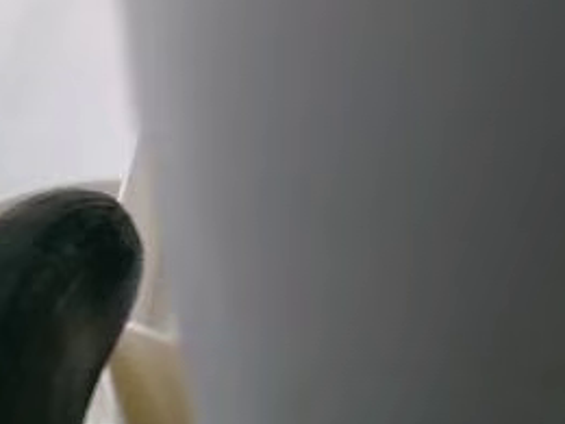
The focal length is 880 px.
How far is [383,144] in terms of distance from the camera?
0.046 m

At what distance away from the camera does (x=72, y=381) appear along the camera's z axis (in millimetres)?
77

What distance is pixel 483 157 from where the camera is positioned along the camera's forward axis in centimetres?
4.5

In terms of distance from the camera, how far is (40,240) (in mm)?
80

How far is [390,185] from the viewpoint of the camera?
0.157 ft

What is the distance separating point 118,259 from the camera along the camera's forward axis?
0.088m

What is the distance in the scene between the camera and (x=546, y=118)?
4.3 cm

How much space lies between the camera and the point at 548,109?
43 mm

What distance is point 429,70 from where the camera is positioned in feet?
0.140
